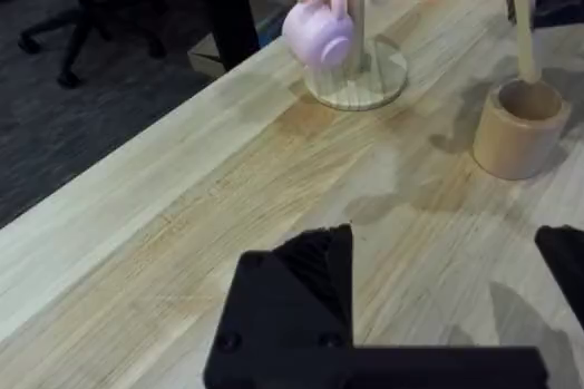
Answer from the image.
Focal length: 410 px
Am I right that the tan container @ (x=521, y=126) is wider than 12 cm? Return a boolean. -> false
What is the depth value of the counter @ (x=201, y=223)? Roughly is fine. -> The counter @ (x=201, y=223) sits about 31 cm away.
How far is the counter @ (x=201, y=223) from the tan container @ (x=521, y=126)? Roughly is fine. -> It's about 24 cm.
